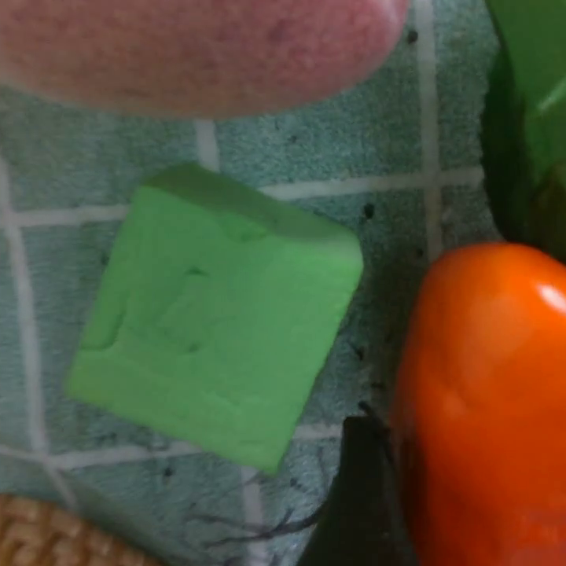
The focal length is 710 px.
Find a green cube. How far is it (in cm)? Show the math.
Position in the image: (215, 315)
Opposite edges: (105, 269), (326, 359)
Apparent size = √((326 - 105)² + (359 - 269)²) = 239 px
Actual size ≈ 3.4 cm
Distance = focal length · actual size / apparent size = 710 · 3.4 / 239 = 10.1 cm
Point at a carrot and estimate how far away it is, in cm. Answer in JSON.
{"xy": [530, 402], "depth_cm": 9.7}
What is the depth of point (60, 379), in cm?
14.1
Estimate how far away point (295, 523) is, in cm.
14.2
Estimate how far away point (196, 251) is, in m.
0.099
